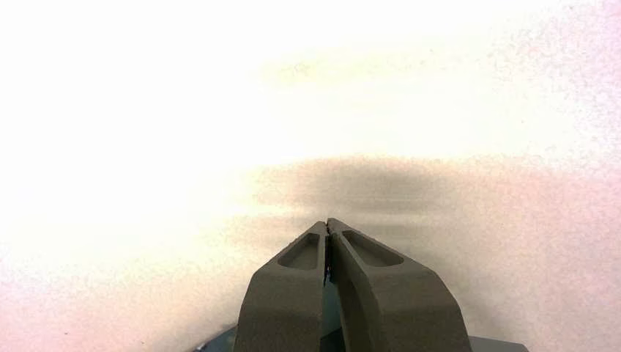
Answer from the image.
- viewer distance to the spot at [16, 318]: 23 centimetres
